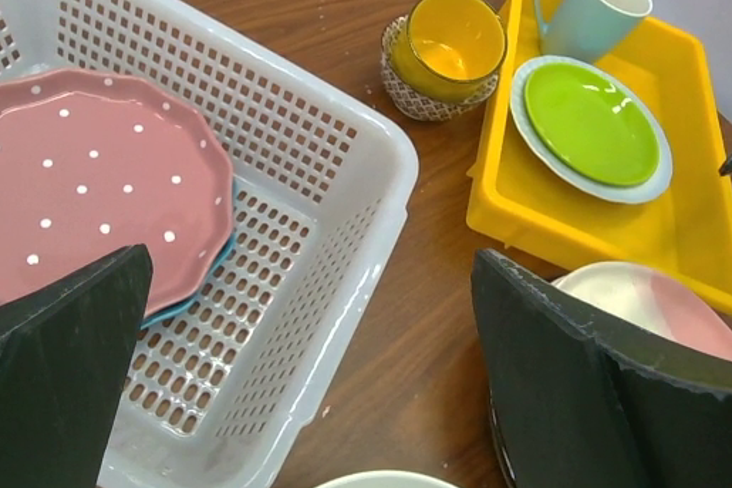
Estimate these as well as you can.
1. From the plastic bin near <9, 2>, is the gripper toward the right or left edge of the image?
Right.
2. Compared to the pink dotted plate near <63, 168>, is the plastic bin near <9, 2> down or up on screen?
Up.
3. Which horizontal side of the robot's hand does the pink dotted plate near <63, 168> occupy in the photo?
Left.
